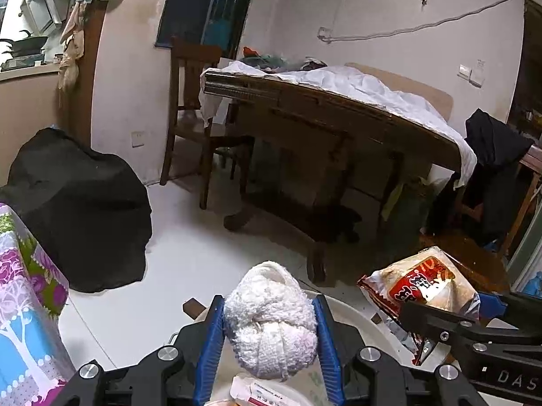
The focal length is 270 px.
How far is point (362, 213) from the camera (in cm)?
164.3
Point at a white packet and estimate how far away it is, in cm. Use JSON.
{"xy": [251, 394], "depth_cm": 35.4}
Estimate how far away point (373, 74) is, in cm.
141.3
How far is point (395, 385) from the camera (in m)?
0.065
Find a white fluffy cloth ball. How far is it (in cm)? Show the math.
Pixel: (269, 315)
Edge pixels: (232, 346), (309, 299)
Size in pixels = √((309 - 232)² + (346 - 299)²) = 90 px
True size ≈ 3.8 cm
Distance from the camera = focal length × true size / size in pixels = 270 × 3.8 / 90 = 11.4 cm
